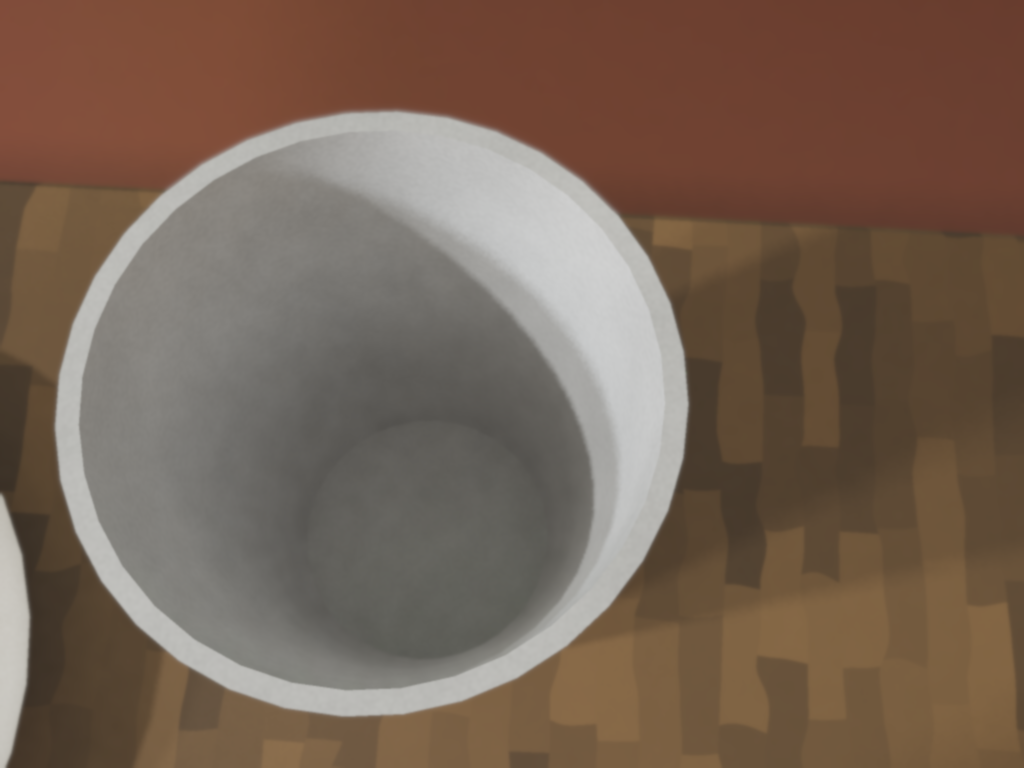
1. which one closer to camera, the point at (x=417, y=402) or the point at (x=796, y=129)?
For the point at (x=417, y=402) versus the point at (x=796, y=129), closer to the camera is the point at (x=417, y=402).
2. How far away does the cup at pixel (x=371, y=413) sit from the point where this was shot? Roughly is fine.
The cup at pixel (x=371, y=413) is at a depth of 25cm.
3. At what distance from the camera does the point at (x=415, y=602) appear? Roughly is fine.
The distance from the camera to the point at (x=415, y=602) is 25cm.
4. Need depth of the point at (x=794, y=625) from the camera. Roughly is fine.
Looking through the camera, the point at (x=794, y=625) is about 25cm away.
